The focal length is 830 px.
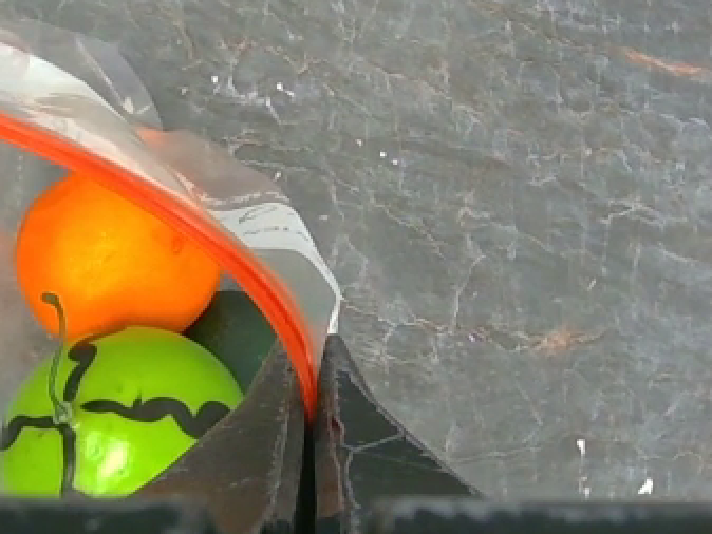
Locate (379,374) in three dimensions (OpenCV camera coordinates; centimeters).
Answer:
(1.1, 5.2, 40.0)

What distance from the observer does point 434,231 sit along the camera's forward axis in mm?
417

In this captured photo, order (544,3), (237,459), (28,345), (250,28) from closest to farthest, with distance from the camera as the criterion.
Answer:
(237,459) < (28,345) < (250,28) < (544,3)

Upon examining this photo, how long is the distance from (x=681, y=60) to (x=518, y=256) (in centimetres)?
16.2

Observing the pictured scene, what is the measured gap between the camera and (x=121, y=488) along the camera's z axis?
24.3 centimetres

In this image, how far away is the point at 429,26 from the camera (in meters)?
0.42

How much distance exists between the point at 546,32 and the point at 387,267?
16.0 cm

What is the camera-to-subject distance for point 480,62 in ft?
1.42

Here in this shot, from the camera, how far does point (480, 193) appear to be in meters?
0.43

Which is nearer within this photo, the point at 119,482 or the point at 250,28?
the point at 119,482

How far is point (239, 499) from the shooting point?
7.8cm

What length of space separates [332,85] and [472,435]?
18.7 cm

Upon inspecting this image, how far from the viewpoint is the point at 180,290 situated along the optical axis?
0.958ft

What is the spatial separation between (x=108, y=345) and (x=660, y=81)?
35.4 cm

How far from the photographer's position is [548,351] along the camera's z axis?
1.428 feet

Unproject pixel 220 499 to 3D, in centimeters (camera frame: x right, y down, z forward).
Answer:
(-1.3, 2.2, 7.8)

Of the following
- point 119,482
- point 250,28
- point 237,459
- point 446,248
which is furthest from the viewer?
point 446,248

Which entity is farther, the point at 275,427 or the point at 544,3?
the point at 544,3

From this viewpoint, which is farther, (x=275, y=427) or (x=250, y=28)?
(x=250, y=28)

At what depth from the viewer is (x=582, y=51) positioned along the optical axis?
0.46 meters

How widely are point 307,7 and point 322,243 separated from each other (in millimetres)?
116

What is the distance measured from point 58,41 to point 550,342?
0.28m

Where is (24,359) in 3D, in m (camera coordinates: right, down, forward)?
(-0.140, 0.039, 0.343)
